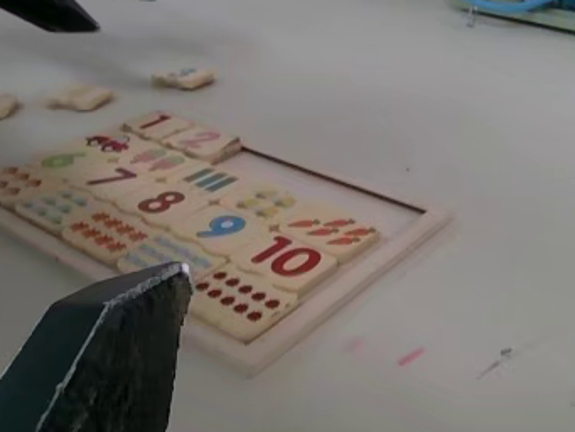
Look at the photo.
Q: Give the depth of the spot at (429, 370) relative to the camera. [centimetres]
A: 20.6 centimetres
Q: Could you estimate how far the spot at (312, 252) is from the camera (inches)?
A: 10.2 inches
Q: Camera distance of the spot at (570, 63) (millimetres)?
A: 470 millimetres
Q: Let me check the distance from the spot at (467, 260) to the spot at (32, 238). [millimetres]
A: 179 millimetres
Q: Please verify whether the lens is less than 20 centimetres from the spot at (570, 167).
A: no
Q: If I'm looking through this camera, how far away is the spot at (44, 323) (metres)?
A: 0.075 metres
